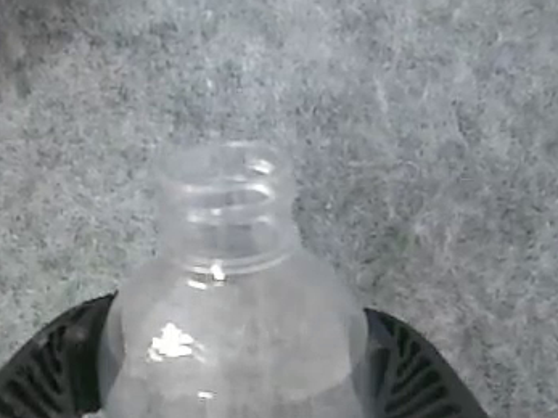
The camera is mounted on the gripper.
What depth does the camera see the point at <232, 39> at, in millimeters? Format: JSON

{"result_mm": 200}

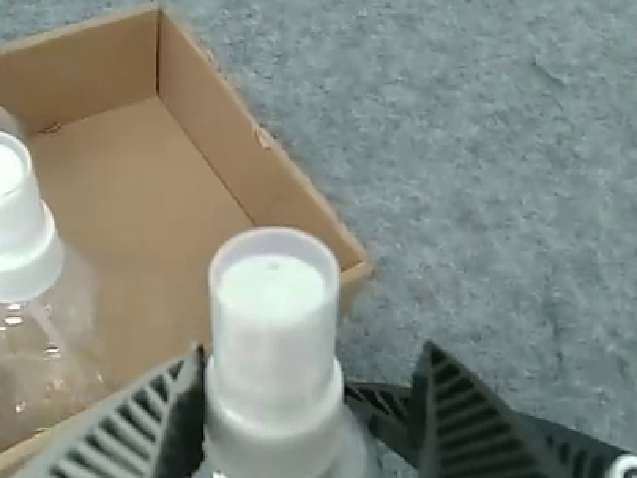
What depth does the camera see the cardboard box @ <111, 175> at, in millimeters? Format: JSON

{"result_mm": 383}

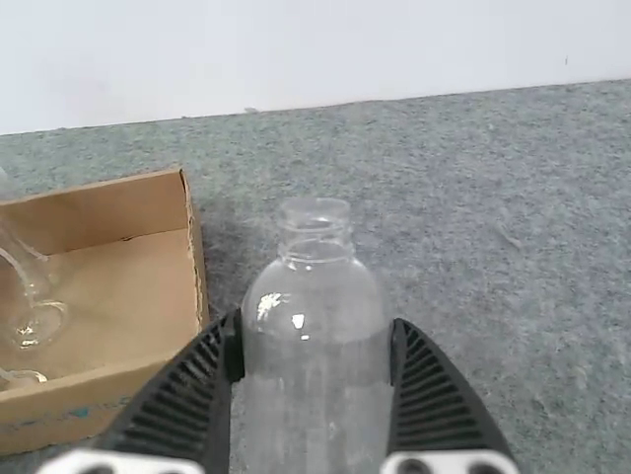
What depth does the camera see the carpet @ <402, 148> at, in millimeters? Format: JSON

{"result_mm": 411}

